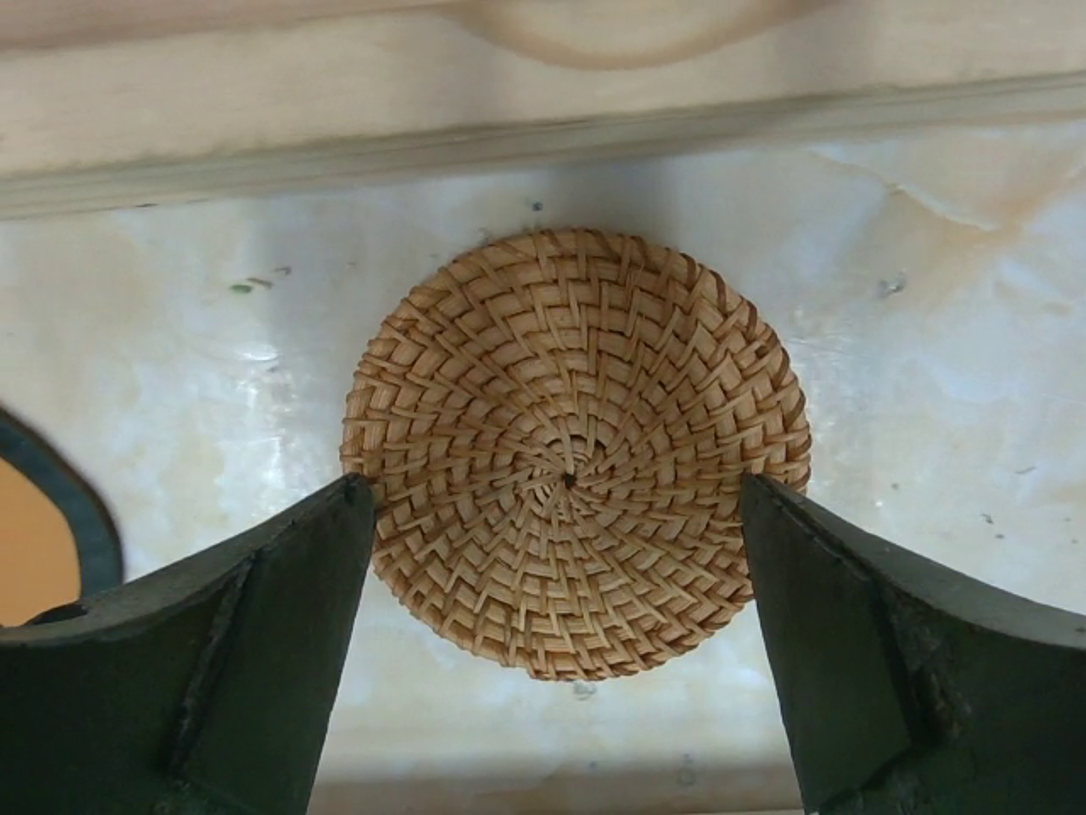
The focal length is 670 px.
(1) For this image, determine the depth of the woven tan coaster near (577, 449). Report lengths in inches.
Solution: 5.9 in
(2) Exceeds 2.3 in in width: the woven tan coaster near (577, 449)?
Solution: yes
